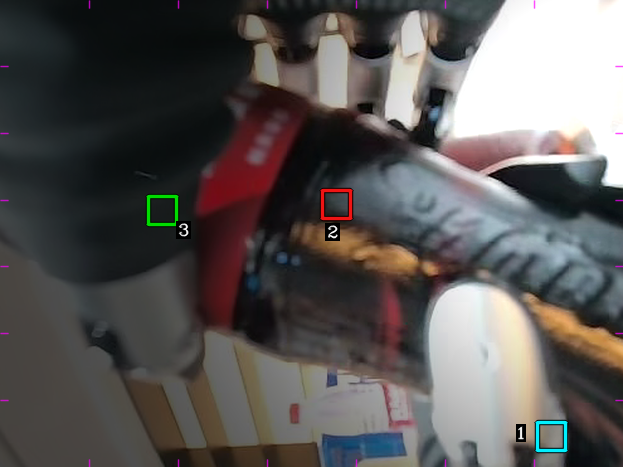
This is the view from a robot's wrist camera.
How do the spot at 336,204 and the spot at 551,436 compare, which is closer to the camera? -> spot at 551,436
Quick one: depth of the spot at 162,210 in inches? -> 2.5
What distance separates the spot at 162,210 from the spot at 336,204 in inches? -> 1.9
